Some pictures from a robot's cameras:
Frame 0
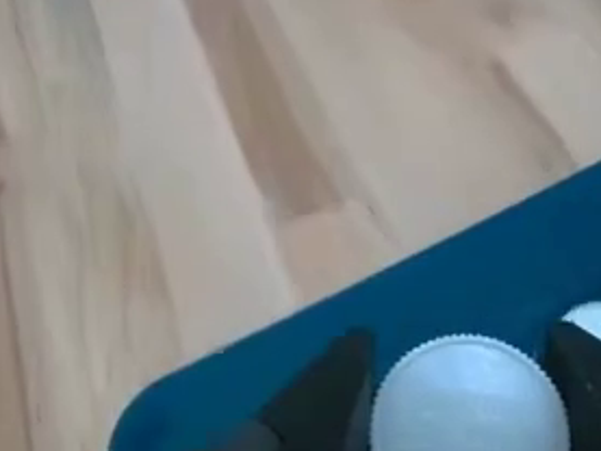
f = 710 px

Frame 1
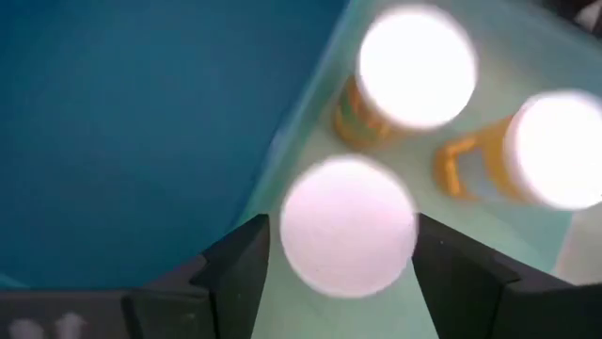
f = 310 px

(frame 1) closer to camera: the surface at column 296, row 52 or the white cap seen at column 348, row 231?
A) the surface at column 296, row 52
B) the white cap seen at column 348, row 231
B

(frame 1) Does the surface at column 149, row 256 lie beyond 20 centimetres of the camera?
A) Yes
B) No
B

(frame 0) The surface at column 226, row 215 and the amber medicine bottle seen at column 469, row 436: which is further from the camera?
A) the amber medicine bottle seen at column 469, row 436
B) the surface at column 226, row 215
B

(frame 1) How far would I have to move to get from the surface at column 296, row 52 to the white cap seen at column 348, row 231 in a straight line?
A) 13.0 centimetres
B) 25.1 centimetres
A

